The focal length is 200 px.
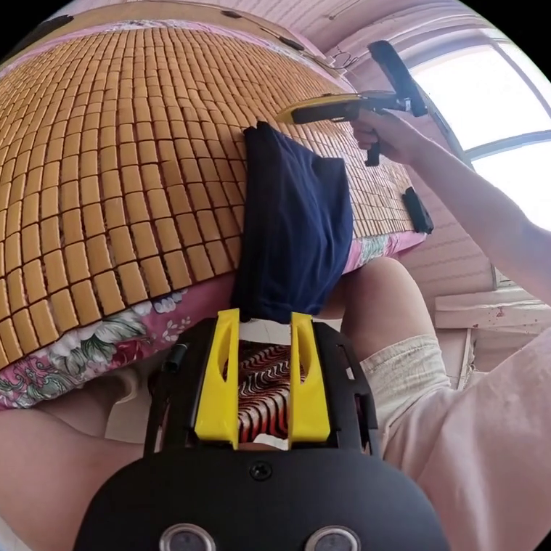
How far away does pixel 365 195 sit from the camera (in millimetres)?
550

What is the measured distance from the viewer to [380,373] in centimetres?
25.7

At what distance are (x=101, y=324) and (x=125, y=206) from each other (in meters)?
0.133

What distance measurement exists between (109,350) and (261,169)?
31.3 centimetres

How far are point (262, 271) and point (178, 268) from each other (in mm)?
100

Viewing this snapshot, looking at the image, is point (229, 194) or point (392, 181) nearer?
point (229, 194)

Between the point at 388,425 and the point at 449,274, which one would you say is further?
the point at 449,274

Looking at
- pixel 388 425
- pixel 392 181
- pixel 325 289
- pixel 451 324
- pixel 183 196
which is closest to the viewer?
pixel 388 425

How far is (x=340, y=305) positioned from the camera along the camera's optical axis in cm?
54.8

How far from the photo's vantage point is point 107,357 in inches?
6.46

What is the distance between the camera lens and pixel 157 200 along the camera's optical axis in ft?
0.709

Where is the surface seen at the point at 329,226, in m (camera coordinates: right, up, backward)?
(0.091, 0.084, -0.336)

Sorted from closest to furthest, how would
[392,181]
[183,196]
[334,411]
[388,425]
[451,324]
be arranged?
1. [334,411]
2. [388,425]
3. [183,196]
4. [392,181]
5. [451,324]

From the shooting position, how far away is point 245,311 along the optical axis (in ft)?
0.832

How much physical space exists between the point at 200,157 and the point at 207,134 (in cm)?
5.9

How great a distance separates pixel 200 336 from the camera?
92mm

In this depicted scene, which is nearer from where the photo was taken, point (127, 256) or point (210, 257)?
point (127, 256)

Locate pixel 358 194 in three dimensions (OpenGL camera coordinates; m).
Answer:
(0.225, 0.228, -0.521)

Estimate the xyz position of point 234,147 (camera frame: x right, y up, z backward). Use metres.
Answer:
(-0.065, 0.217, -0.307)

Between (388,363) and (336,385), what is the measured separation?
0.858 feet

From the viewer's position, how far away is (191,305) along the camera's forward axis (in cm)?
22.6

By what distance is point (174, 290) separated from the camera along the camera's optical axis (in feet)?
0.685

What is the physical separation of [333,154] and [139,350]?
2.004 ft
